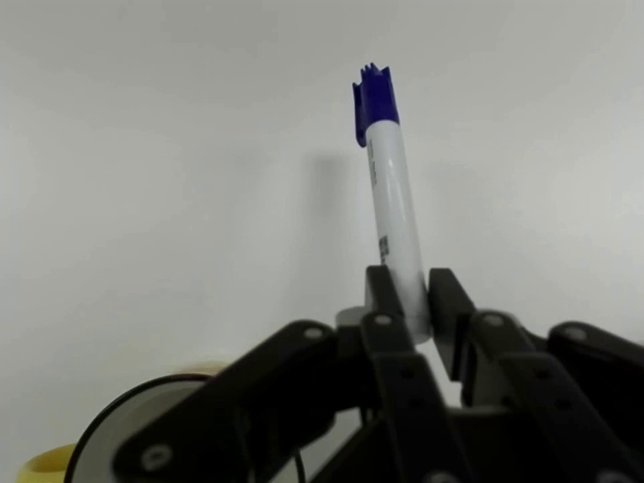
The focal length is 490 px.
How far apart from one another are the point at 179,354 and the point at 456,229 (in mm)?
182

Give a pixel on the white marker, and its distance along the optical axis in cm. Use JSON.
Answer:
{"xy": [391, 182], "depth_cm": 18.7}

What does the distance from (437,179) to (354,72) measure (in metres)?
0.085

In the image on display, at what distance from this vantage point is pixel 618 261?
31.5 cm

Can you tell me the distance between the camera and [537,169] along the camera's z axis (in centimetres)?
31.5

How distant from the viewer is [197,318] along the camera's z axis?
0.932 ft

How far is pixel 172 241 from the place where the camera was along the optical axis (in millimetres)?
286

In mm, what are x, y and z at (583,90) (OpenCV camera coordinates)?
(172, -99, 323)

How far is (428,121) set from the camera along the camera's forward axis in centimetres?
31.0

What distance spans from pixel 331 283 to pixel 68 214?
0.156m

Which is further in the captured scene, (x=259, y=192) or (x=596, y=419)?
(x=259, y=192)

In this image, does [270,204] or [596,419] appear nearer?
[596,419]

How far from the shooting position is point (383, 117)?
202mm

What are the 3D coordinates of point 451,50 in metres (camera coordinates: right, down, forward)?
(0.083, -0.122, 0.316)

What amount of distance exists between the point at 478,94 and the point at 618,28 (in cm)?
11.1

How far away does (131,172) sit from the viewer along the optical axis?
0.287m

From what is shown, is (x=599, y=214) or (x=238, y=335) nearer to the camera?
(x=238, y=335)

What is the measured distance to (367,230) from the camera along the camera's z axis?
29.9 cm
